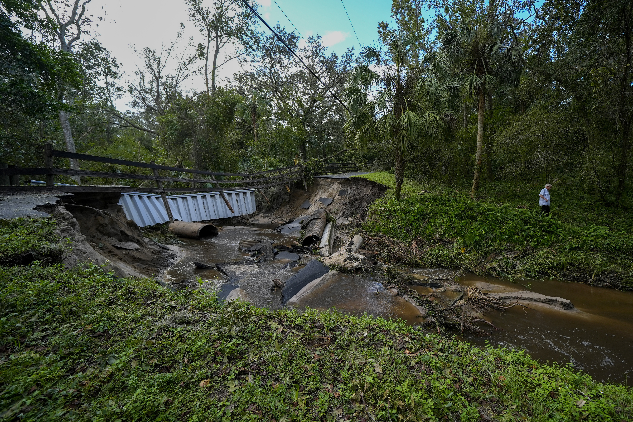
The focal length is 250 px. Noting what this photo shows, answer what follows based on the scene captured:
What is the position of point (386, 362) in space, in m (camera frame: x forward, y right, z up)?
(2.64, 0.73, -1.57)

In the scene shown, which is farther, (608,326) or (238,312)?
(608,326)

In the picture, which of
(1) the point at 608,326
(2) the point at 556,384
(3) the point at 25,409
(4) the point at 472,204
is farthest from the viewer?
(4) the point at 472,204

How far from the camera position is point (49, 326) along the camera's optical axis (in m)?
2.38

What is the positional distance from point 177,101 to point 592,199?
23734 millimetres

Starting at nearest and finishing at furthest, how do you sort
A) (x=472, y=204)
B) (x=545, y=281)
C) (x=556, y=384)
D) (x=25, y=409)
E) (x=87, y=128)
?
(x=25, y=409)
(x=556, y=384)
(x=545, y=281)
(x=472, y=204)
(x=87, y=128)

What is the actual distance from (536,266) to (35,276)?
9.91 meters

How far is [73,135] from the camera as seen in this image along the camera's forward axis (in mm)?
16766

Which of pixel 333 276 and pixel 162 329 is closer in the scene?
pixel 162 329

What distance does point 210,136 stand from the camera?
725 inches

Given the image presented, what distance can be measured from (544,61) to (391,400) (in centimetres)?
1424

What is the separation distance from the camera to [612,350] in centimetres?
389

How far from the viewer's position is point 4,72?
275 inches

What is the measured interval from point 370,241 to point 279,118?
17.7 metres

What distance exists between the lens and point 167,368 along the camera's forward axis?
2.27 meters

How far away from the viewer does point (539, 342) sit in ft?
13.3

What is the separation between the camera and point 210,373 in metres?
2.28

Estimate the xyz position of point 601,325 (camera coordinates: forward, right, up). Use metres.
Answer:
(4.55, 5.08, -2.05)

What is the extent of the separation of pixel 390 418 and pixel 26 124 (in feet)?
46.3

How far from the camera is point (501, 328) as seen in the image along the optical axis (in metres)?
4.46

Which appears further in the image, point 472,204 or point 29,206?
point 472,204

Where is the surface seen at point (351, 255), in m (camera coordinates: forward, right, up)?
(6.97, 0.97, -1.21)

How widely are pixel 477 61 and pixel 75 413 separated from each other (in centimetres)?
1390
